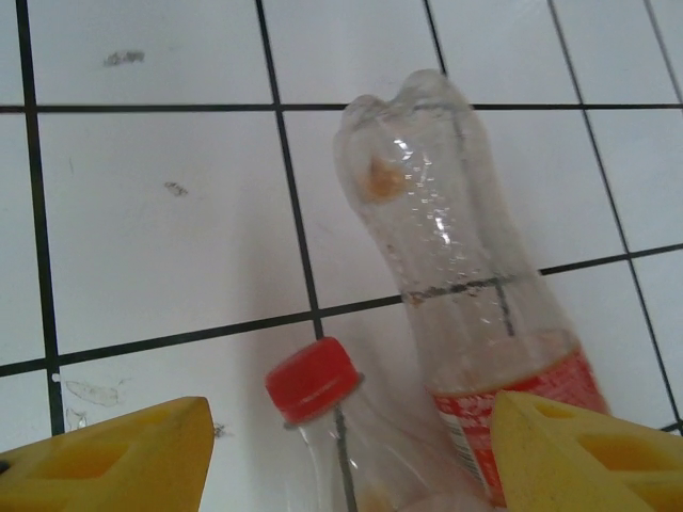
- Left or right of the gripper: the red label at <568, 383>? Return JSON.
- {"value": "right"}
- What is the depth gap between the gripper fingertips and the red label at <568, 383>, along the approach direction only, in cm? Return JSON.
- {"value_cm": 4.2}
